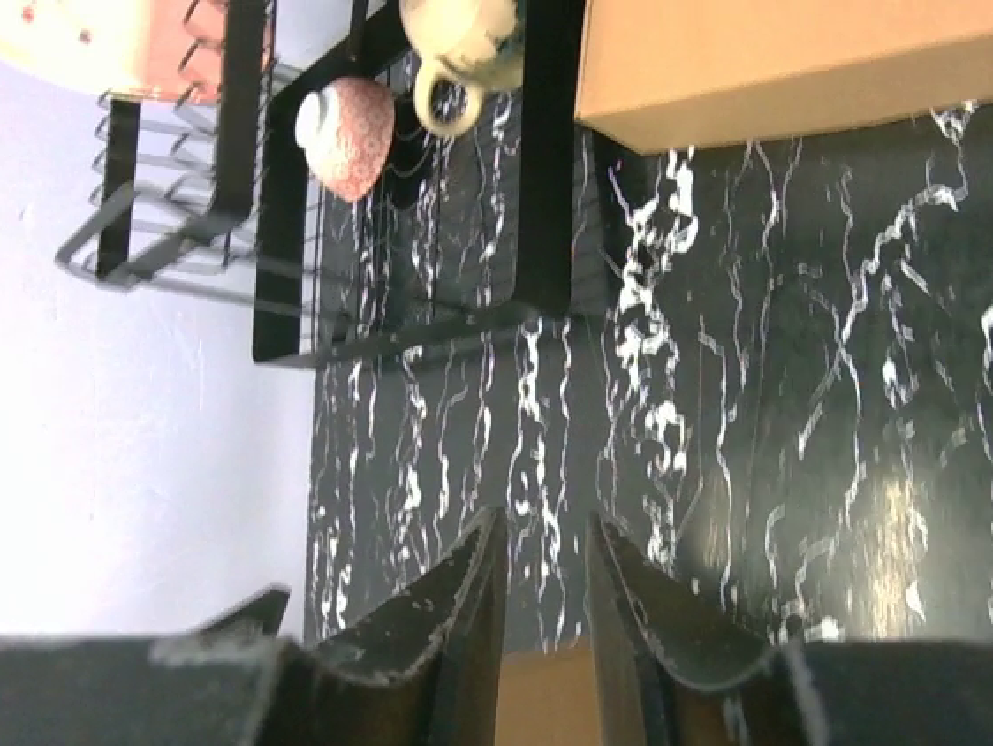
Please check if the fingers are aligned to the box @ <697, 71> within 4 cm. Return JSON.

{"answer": false}

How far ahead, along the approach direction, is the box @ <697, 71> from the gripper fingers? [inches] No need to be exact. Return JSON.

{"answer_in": 10}

